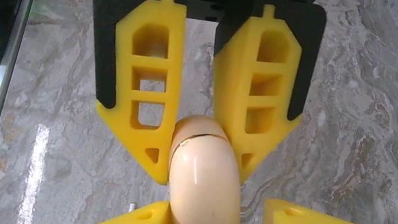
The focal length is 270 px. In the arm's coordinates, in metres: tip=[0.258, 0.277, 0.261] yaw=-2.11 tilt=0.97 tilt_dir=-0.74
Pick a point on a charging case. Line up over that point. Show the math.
Charging case: at (202, 180)
Where the gripper would land: (219, 213)
Gap right in the image ~ -0.011 m
Gap up in the image ~ 0.006 m
Image right, in the arm's axes = (cos(yaw), sin(yaw)) = (cos(-2.11), sin(-2.11)) = (-0.513, -0.858)
Image up, in the arm's axes = (-sin(yaw), cos(yaw)) = (0.858, -0.513)
Move = gap right * image right + gap up * image up = -0.011 * (-0.513, -0.858) + 0.006 * (0.858, -0.513) = (0.011, 0.006) m
Goal = tip + move = (0.258, 0.277) + (0.011, 0.006) = (0.269, 0.283) m
Length of the move = sqrt(0.011**2 + 0.006**2) = 0.013 m
Already lined up (within 0.02 m)? 0.013 < 0.02, so yes
